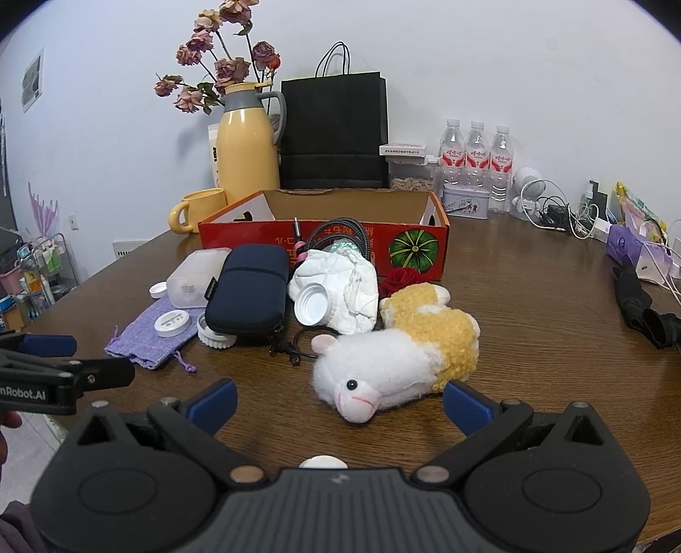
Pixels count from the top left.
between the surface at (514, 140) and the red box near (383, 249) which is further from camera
the surface at (514, 140)

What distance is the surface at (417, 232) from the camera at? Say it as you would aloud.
thirty-five centimetres

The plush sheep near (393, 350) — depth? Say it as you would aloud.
twenty centimetres

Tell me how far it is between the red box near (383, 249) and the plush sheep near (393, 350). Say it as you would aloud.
twenty centimetres

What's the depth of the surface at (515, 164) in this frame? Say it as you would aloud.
sixty-seven centimetres

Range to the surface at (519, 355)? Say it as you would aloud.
twenty-six centimetres

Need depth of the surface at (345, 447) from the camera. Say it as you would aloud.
nineteen centimetres

